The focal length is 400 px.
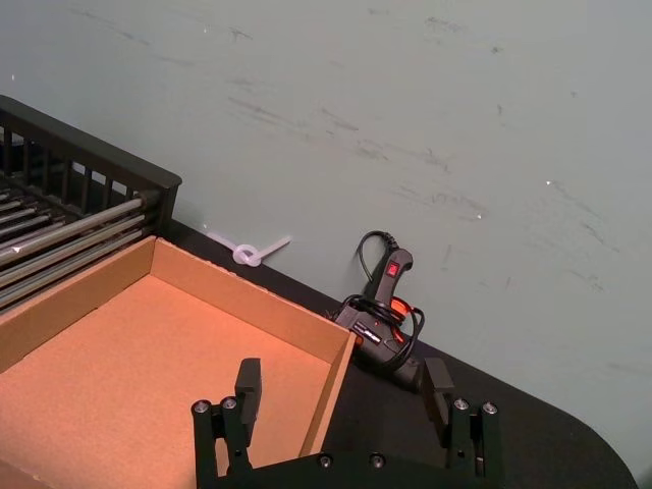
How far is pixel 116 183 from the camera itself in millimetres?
417

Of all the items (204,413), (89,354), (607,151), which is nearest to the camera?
(204,413)

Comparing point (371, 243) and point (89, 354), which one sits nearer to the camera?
point (89, 354)

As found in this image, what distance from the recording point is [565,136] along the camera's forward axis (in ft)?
1.042

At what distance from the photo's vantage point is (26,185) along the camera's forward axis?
39.3 centimetres

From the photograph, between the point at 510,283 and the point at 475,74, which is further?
the point at 510,283

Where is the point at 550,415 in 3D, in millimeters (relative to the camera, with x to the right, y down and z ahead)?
(219, 163, 392)

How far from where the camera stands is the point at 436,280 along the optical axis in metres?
0.393

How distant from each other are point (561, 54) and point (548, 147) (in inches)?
2.70

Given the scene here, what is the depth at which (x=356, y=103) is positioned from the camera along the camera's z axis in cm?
35.6

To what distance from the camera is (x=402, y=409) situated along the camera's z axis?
33.4cm

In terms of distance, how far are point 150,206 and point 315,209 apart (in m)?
0.153

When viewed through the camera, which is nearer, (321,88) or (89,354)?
(89,354)

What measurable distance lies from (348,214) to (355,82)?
121mm

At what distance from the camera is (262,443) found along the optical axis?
0.266 meters

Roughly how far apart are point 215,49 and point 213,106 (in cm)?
5.2

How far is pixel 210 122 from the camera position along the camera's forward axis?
0.408 metres

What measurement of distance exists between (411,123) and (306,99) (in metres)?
0.099

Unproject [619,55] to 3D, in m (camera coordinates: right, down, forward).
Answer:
(0.213, -0.143, 0.291)

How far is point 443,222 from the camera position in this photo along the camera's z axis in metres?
0.370

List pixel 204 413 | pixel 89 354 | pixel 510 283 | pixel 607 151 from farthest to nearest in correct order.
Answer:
1. pixel 510 283
2. pixel 607 151
3. pixel 89 354
4. pixel 204 413

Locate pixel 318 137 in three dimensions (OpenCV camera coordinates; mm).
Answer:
(-9, -107, 377)

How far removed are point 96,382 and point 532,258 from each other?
0.358 metres
